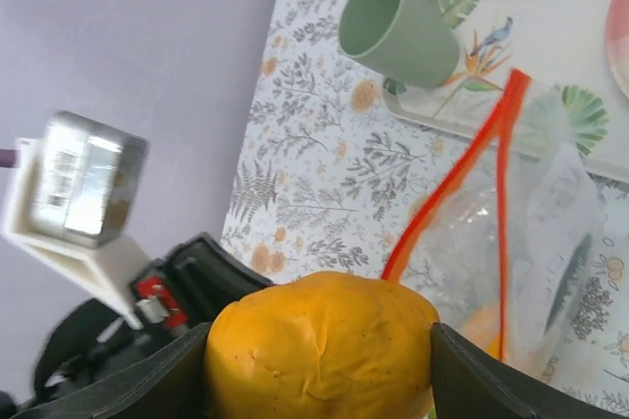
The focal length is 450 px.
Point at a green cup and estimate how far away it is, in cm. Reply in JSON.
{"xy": [400, 39], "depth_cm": 37.7}
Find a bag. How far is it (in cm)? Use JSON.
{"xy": [495, 249], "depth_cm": 19.3}
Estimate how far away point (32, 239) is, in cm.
14.4
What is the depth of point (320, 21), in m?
0.605
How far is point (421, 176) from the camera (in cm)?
46.2
